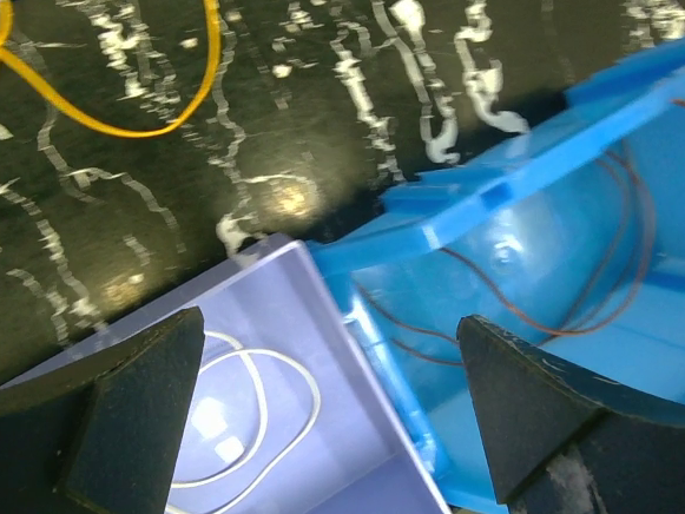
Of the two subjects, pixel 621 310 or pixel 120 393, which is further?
pixel 621 310

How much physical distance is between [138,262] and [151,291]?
1.7cm

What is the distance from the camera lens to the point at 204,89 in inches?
9.48

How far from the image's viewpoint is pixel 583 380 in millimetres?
92

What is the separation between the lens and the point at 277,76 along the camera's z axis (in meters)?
0.249

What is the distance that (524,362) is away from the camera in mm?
103

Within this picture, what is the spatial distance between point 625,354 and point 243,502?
0.776ft

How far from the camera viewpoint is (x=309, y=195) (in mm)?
261

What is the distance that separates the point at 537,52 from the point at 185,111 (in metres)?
0.211

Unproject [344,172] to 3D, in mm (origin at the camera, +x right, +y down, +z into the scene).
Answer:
(1, -48, 264)

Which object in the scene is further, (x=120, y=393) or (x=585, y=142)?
(x=585, y=142)

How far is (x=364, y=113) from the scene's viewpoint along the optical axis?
0.262 metres

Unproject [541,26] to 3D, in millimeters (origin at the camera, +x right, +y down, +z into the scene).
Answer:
(121, -141, 281)

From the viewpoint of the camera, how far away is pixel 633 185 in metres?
0.306

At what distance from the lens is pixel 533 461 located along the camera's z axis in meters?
0.097

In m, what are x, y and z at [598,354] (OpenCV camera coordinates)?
(0.150, 0.057, 0.267)

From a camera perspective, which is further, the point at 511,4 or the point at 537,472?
the point at 511,4

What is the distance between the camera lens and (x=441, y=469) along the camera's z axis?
23.7 cm

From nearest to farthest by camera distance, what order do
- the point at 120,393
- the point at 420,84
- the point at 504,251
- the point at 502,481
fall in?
the point at 120,393
the point at 502,481
the point at 420,84
the point at 504,251

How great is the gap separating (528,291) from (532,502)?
0.218m

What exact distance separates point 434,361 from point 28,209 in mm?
240

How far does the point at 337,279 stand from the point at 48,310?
0.507 ft

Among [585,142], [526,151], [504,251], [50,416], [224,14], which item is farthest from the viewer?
[504,251]
